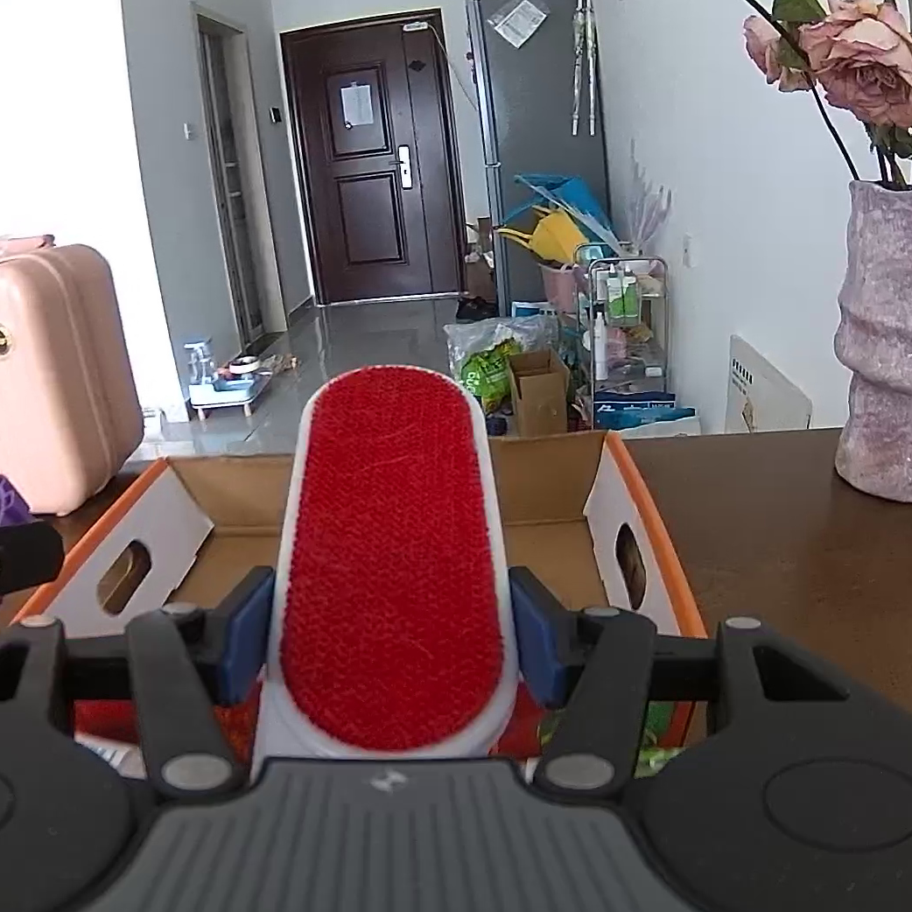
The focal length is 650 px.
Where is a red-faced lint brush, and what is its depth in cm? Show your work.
Location: (394, 557)
Opposite edges: (276, 570), (505, 556)
Span in the image = √((505 − 276)² + (570 − 556)²) = 229 px
Physical span ≈ 4.8 cm
Depth = focal length × physical span / span in the image = 650 × 4.8 / 229 = 13.6 cm
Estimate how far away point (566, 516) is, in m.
0.450
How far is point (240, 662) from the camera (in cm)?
9.9
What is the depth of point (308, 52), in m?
4.136
